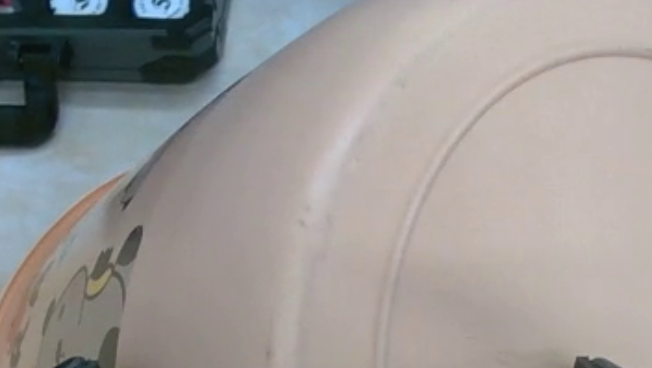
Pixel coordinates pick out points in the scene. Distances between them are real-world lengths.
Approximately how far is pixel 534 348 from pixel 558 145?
0.129 ft

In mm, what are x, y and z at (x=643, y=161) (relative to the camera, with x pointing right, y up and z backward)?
(64, 4, -162)

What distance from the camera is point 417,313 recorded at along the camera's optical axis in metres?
0.13

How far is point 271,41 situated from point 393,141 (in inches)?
17.68

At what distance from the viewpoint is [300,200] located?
5.12 inches

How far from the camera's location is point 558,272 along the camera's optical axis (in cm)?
14.6

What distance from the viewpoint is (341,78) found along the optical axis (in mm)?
144

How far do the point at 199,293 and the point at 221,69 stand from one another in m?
0.44

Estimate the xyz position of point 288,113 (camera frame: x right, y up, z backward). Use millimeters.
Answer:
(-7, 12, -145)

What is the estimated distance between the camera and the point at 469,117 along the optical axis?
145mm

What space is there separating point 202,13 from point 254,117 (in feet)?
1.24

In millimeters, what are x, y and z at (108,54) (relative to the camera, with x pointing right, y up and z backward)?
(-137, 80, -519)

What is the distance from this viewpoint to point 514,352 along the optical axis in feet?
0.45

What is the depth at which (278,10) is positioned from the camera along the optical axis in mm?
590

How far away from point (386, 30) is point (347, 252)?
1.77 inches

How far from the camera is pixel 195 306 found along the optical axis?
0.451 feet

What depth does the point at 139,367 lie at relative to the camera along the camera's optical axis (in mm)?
144
